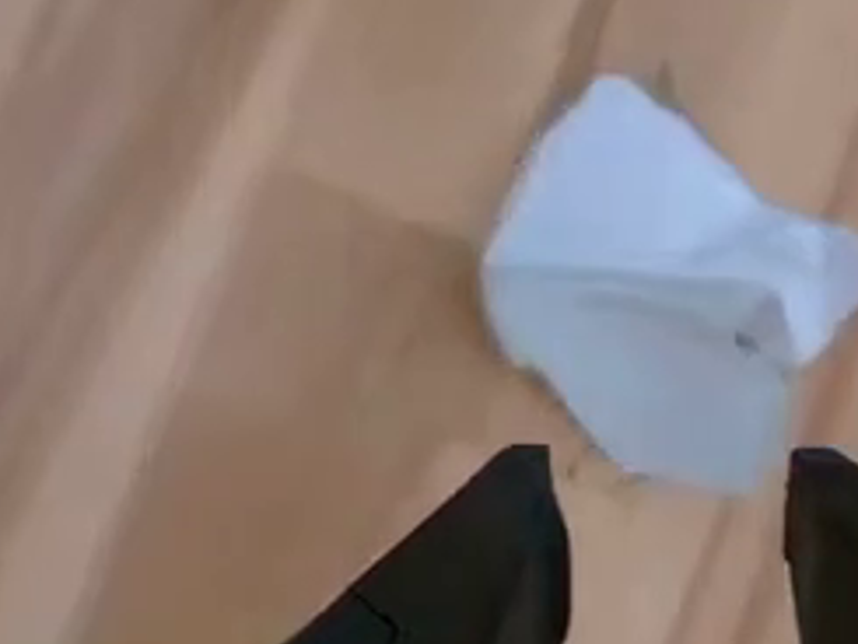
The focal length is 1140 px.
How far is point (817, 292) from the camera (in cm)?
22.5
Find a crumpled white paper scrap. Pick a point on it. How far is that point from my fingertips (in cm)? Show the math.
Where the fingertips would meet: pixel (681, 500), depth: about 11.0 cm
Crumpled white paper scrap: pixel (670, 316), depth: about 20.7 cm
Ahead = object depth - fingertip depth = 20.7 - 11.0 = 9.7 cm
Right of the fingertips: about 0.7 cm
Down from the fingertips: about -1.6 cm
Total distance = sqrt(ahead^2 + right^2 + down^2) = sqrt(9.7^2 + 0.7^2 + (-1.6)^2) = 9.9 cm
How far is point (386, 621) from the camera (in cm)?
6.9
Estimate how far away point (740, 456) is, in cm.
22.5
